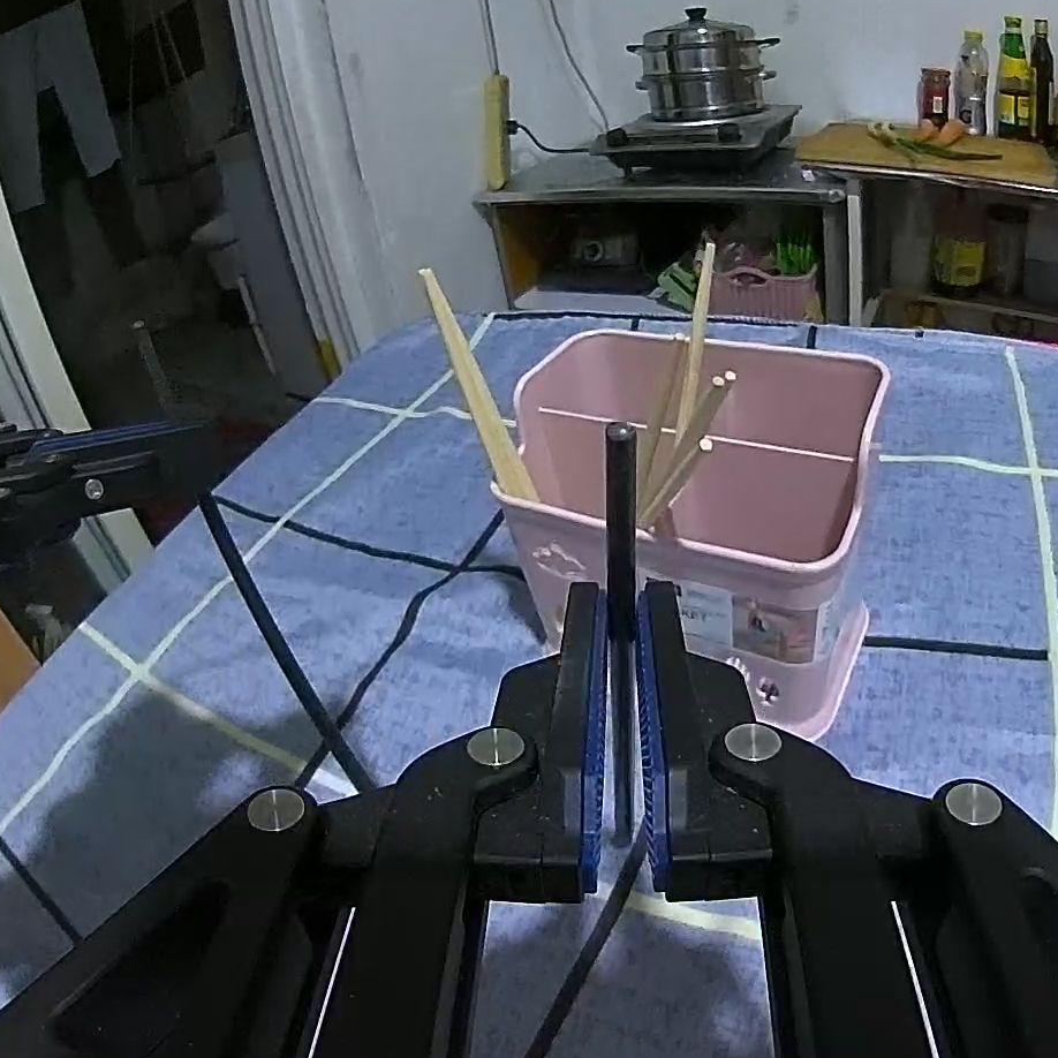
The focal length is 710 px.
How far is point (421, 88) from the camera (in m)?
1.206
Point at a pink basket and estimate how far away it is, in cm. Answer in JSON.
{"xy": [742, 289], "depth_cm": 126.8}
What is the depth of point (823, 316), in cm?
124.0
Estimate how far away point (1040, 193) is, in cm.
90.1
